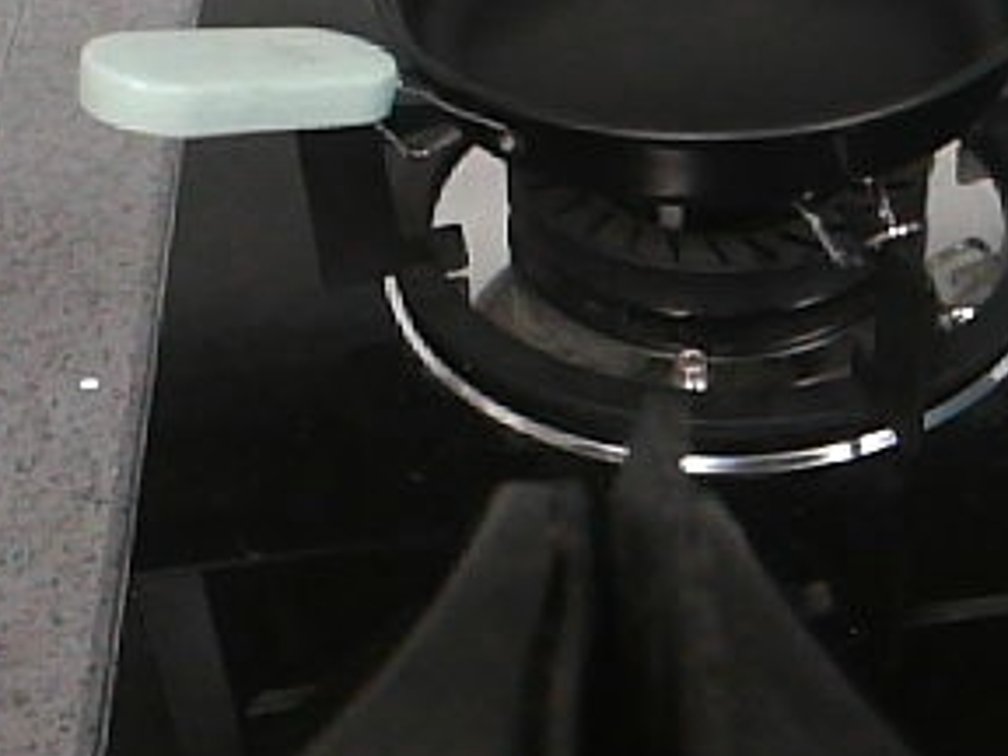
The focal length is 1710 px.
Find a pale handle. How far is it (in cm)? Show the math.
Pixel: (183, 85)
Opposite edges: (82, 82), (397, 82)
Size in the image = 397 - 82 = 315 px
Real size: about 6.1 cm
Distance = focal length * real size / size in the image = 1710 * 6.1 / 315 = 33.1 cm
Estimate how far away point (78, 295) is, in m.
0.46
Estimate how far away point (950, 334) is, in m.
0.41
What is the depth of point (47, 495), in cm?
40.1
